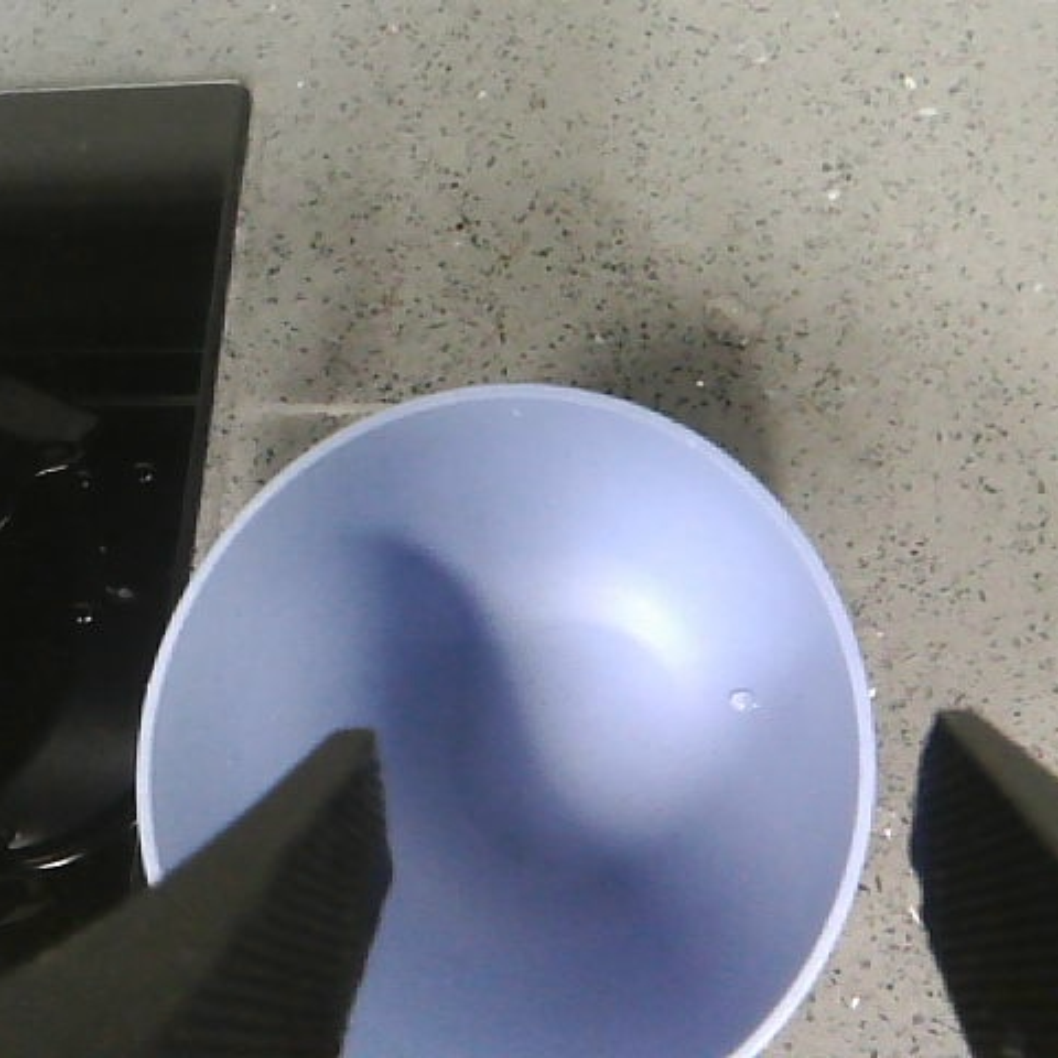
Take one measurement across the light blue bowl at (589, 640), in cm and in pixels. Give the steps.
Physical size ≈ 14.6 cm
Opposite edges: (144, 721), (869, 721)
Size in the image = 869 - 144 = 725 px
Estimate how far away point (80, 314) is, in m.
0.328
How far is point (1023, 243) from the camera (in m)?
0.301
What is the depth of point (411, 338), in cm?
31.7
